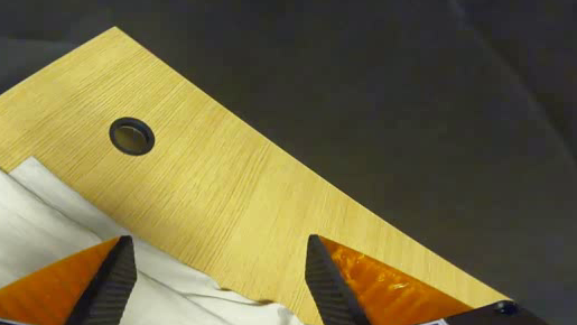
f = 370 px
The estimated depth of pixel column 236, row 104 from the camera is 19.6in.
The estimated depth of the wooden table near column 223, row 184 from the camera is 17.7in.
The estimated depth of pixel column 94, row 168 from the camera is 13.7in.
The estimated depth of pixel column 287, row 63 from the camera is 15.5in.
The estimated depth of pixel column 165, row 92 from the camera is 18.5in.
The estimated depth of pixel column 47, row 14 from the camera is 14.8in.
